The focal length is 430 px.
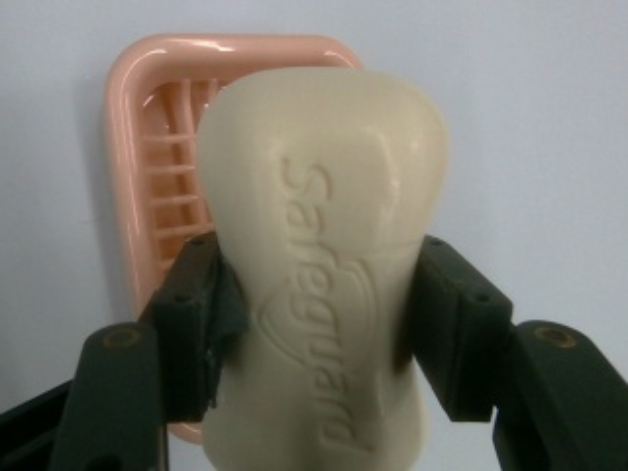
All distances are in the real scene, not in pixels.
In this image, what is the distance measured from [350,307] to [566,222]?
21.0cm

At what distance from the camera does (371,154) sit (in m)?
0.08

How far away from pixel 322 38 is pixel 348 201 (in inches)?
4.29

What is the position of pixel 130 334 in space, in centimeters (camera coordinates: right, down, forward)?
(-2.9, 1.6, 6.5)

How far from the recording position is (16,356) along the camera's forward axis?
0.427 feet

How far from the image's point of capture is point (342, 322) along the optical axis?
80mm

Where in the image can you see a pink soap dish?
(144, 148)

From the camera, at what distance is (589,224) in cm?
25.3

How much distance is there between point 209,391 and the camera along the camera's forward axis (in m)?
0.07

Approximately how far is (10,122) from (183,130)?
0.175ft

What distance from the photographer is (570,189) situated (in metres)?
0.24

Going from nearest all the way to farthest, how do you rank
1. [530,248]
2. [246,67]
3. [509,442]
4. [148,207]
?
[509,442] → [148,207] → [246,67] → [530,248]

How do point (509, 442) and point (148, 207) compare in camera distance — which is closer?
point (509, 442)

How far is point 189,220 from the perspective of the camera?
133mm

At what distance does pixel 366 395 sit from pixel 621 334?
0.868 ft

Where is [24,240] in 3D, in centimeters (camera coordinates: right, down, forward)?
(-9.3, 0.2, 12.8)

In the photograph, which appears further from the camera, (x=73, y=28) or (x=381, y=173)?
(x=73, y=28)

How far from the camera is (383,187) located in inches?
3.06
